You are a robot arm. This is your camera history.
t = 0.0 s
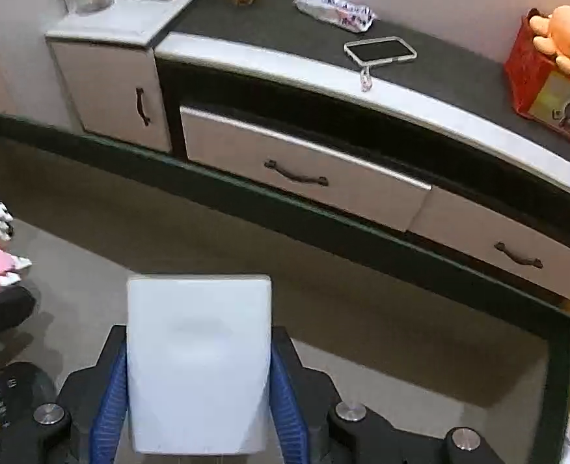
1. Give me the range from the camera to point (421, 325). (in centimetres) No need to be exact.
15 cm
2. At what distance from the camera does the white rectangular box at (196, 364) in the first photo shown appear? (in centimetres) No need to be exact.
10 cm
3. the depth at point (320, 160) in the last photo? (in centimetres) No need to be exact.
86 cm
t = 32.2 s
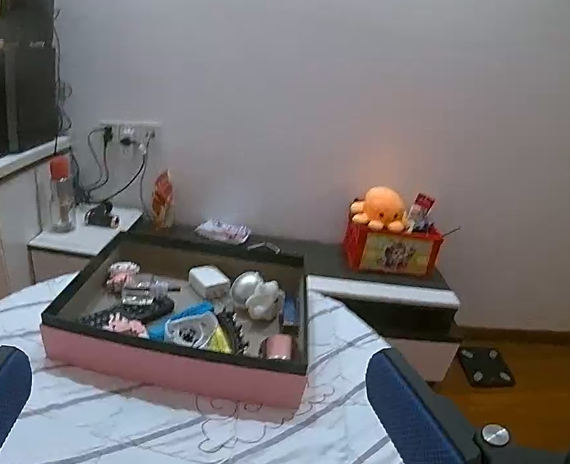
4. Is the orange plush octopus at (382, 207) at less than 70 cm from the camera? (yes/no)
no
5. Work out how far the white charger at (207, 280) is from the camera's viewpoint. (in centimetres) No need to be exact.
53 cm
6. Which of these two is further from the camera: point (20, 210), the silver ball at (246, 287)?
point (20, 210)
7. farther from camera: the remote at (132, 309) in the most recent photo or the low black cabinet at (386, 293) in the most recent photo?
the low black cabinet
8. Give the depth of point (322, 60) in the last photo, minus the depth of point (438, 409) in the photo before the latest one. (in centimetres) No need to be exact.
118 cm
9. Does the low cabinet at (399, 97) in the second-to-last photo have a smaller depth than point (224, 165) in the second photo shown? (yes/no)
yes
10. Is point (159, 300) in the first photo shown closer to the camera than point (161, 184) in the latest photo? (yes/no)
yes
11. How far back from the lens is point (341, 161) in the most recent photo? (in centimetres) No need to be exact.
147 cm
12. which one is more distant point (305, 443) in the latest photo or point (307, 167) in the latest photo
point (307, 167) in the latest photo
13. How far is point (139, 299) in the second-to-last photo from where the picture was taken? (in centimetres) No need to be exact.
10 cm
